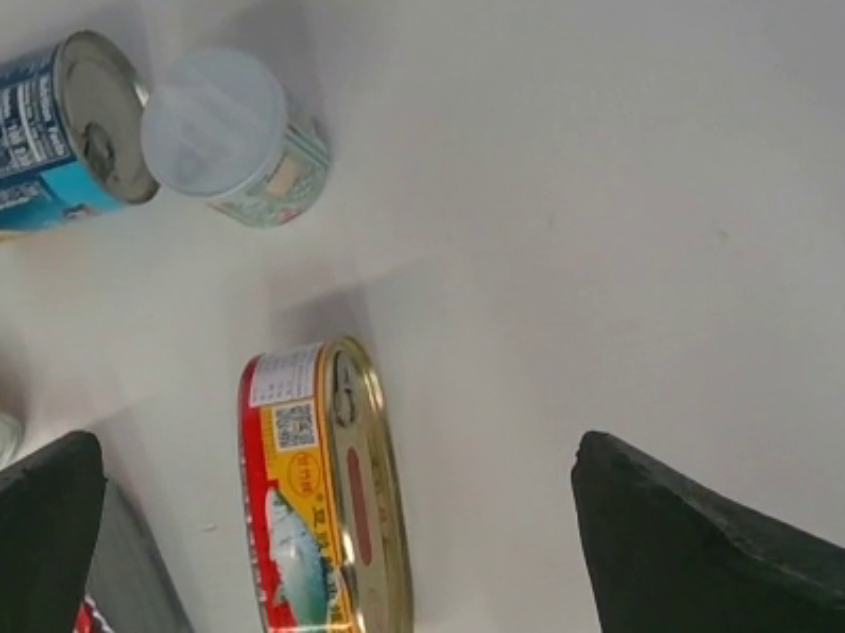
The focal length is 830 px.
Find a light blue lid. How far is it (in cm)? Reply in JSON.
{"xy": [215, 124], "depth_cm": 35.6}
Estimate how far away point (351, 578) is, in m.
0.320
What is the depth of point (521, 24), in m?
0.387
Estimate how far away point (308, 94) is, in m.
0.419
